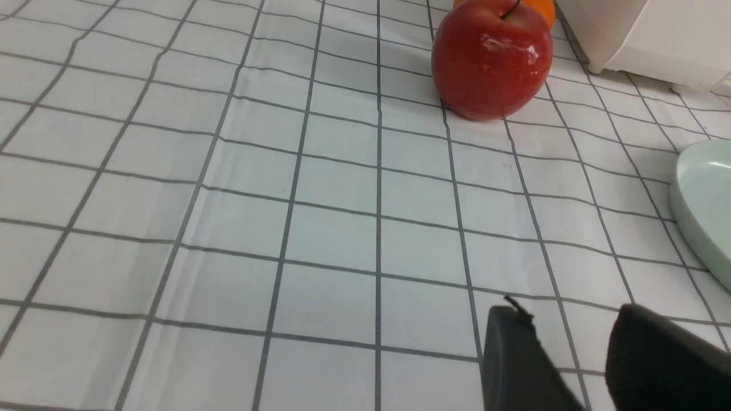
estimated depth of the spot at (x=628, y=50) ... 426 mm
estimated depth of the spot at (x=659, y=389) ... 95 mm
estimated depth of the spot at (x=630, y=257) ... 307 mm
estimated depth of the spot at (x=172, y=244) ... 237 mm
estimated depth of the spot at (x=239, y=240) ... 247 mm
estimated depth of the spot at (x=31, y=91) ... 284 mm
